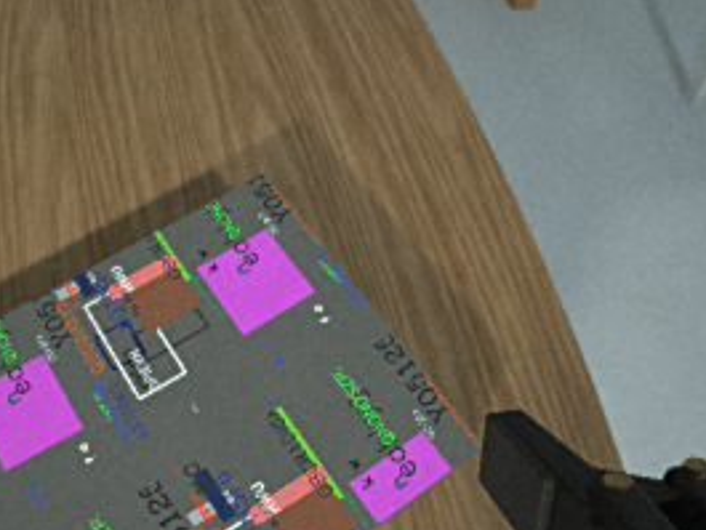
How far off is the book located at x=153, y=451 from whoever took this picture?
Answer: about 27 cm
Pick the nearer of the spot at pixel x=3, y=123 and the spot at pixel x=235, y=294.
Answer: the spot at pixel x=235, y=294
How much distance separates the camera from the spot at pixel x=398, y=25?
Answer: about 45 cm
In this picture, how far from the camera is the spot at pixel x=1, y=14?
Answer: about 41 cm
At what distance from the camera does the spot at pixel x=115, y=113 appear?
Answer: about 38 cm
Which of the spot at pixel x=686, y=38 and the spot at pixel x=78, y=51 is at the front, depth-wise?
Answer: the spot at pixel x=78, y=51
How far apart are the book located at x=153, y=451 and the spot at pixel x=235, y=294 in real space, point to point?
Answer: about 8 cm
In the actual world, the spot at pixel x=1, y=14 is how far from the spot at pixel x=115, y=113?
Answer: about 13 cm
